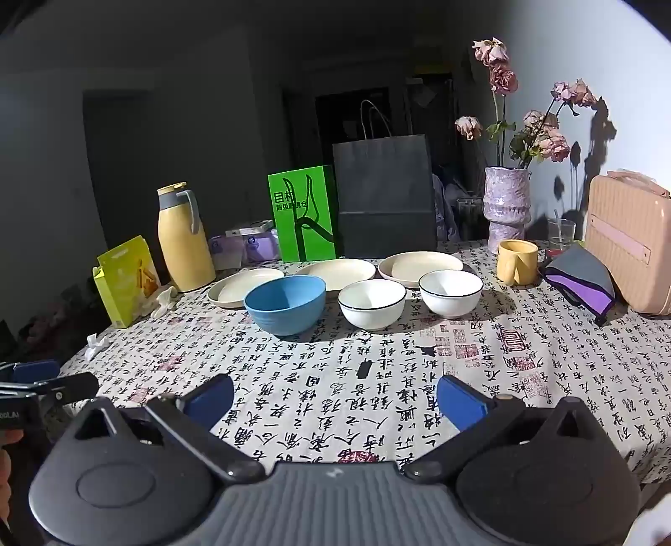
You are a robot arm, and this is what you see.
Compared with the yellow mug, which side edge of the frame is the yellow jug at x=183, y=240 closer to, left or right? Left
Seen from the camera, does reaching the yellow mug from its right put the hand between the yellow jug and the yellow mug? No
